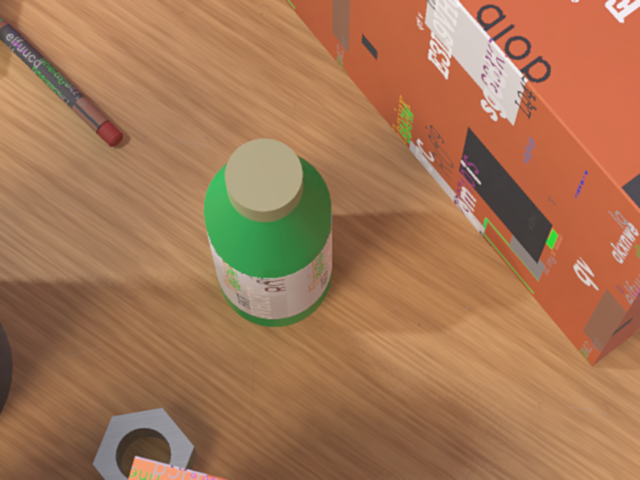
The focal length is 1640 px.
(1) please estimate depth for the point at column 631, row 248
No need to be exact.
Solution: 60 cm.
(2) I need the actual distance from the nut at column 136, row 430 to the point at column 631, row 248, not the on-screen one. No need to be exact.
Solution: 24 cm.
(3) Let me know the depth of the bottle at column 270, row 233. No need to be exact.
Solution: 65 cm.
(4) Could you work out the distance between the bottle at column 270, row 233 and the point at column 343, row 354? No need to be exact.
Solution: 12 cm.
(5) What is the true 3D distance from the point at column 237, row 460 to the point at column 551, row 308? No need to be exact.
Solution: 16 cm.
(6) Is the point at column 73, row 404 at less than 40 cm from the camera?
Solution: No.
